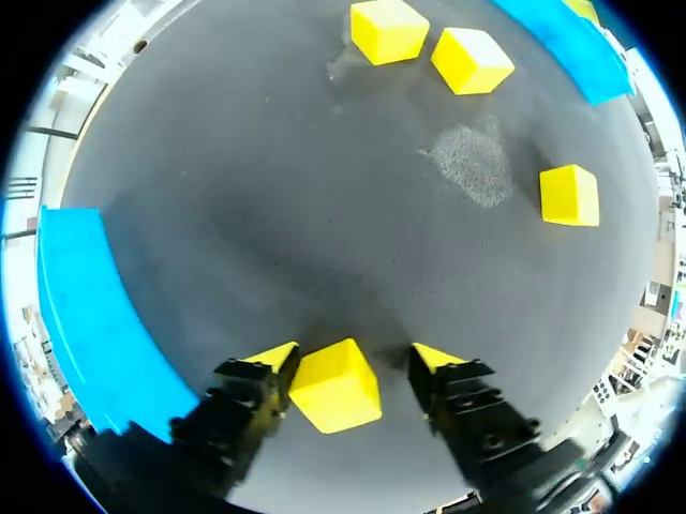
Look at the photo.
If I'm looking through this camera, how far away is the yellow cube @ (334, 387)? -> 0.075 m.
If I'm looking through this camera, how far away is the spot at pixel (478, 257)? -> 0.101 m.
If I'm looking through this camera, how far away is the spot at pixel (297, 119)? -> 0.091 m.
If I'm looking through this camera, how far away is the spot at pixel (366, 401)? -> 0.077 m.
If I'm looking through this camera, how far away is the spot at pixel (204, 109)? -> 0.087 m.
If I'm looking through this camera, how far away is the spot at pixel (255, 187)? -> 0.095 m.
